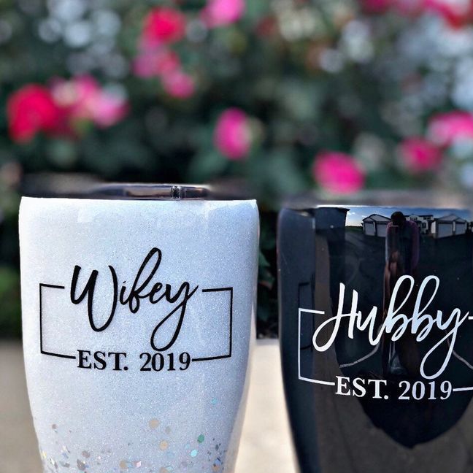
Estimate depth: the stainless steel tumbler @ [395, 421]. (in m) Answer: Roughly 0.590 metres.
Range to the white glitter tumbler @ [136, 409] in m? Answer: Roughly 0.598 metres.
